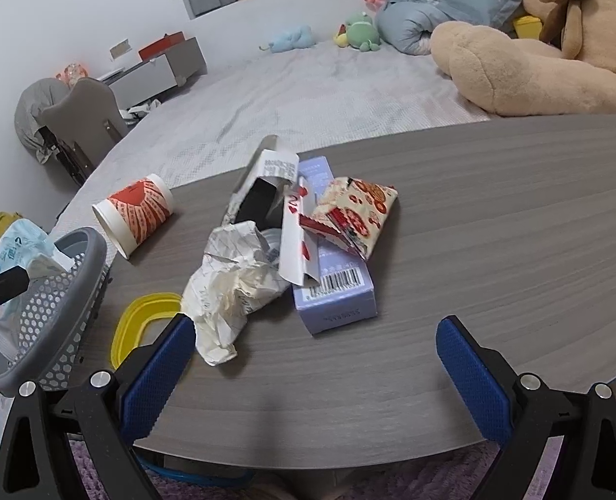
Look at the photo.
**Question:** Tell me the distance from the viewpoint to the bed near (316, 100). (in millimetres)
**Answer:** 716 millimetres

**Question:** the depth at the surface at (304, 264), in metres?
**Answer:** 0.163 metres

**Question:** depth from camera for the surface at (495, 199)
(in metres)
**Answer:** 0.213 metres

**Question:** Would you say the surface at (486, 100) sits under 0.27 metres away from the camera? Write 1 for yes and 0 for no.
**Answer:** 0

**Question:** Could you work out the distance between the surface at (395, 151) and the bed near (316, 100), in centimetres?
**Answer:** 51.6 centimetres

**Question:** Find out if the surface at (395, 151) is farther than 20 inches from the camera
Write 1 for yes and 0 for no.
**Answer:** 0

